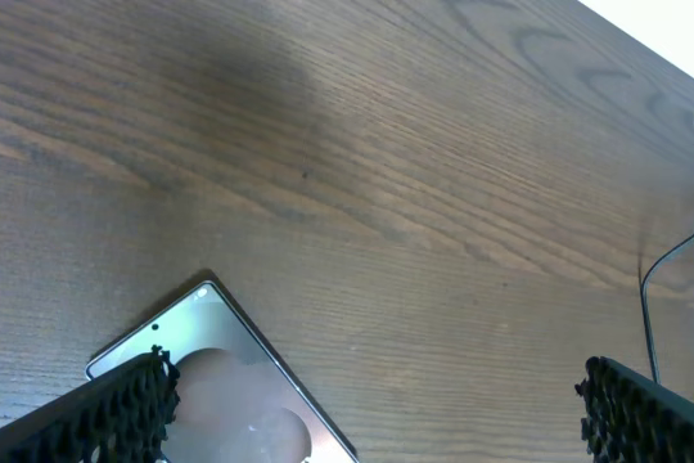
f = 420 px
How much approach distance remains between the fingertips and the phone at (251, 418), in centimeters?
10.4

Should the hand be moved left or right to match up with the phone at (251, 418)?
left

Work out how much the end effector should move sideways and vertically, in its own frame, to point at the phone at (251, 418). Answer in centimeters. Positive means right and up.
(-8.1, -13.8)

